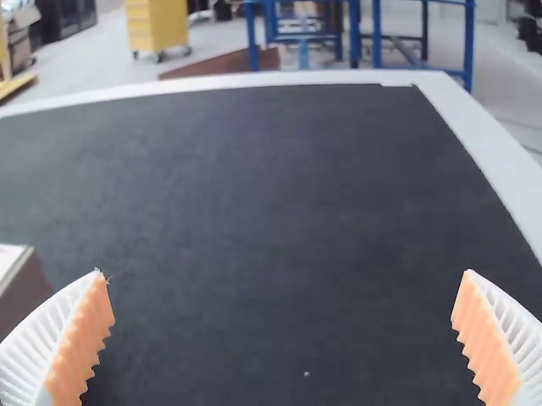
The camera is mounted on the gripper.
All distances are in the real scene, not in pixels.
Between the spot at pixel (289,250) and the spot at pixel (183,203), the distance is 16.1 cm.
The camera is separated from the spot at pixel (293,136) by 69.9 cm.
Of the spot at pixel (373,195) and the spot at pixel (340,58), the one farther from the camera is the spot at pixel (340,58).
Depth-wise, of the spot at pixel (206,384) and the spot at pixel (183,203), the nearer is the spot at pixel (206,384).
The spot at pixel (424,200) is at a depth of 51.9 cm.
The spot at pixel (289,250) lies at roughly 45.2 cm from the camera.
